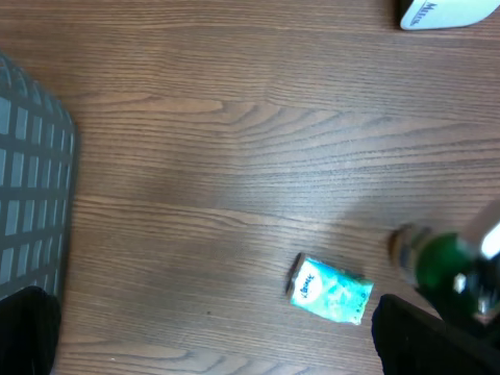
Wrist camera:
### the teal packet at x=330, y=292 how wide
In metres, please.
0.049

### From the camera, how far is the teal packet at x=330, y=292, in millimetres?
343

